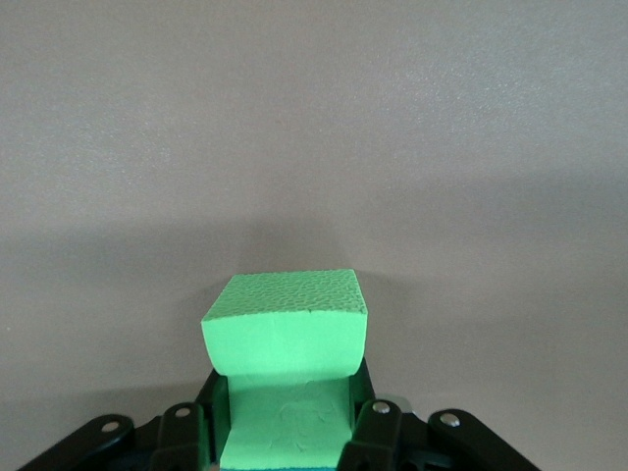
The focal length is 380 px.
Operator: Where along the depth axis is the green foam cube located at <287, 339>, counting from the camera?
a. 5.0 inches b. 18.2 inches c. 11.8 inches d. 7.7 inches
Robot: a.
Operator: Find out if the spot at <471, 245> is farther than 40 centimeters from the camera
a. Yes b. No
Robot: b.
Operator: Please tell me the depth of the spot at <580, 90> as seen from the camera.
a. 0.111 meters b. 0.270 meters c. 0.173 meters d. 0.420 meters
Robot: c.
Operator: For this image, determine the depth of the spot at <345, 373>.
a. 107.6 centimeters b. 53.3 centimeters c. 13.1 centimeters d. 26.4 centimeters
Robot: c.
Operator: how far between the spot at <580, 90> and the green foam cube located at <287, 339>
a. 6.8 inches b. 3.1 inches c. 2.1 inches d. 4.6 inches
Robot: a.
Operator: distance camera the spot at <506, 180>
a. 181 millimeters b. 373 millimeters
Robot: a.
